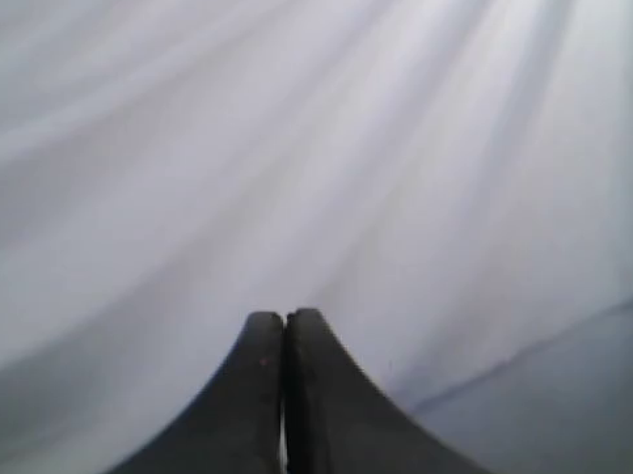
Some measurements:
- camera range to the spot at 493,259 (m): 0.999
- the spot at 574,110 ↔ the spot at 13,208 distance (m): 0.843
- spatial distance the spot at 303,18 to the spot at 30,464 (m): 0.758
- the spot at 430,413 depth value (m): 1.004
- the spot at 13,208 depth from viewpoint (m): 0.916
